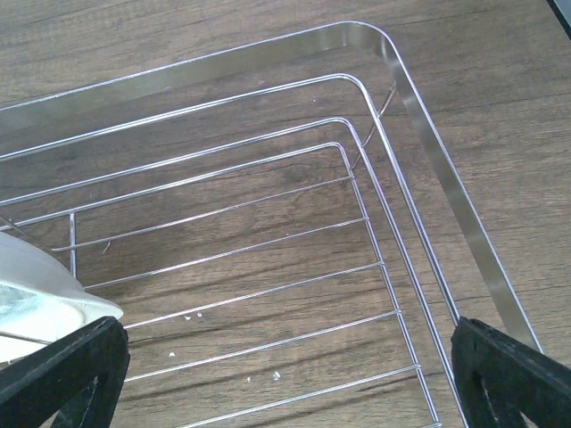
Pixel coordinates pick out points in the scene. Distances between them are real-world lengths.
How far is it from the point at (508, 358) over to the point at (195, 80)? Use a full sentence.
Measured in 3D, the distance from the point at (508, 358) to the point at (195, 80) is 17.0 centimetres.
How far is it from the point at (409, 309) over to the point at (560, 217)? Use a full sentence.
Measured in 3D, the distance from the point at (409, 309) to the point at (560, 217) is 12.5 centimetres.
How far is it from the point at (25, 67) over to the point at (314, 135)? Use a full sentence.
Measured in 3D, the distance from the point at (25, 67) to the point at (314, 135) is 28.8 centimetres.
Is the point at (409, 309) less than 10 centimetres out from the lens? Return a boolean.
False
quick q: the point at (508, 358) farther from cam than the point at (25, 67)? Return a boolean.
False
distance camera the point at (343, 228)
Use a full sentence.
The point at (343, 228) has a depth from the camera of 24.7 centimetres.
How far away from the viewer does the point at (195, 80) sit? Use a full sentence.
The depth at the point at (195, 80) is 17.6 centimetres.
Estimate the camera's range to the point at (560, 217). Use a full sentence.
Measured from the camera, the point at (560, 217) is 23.7 centimetres away.
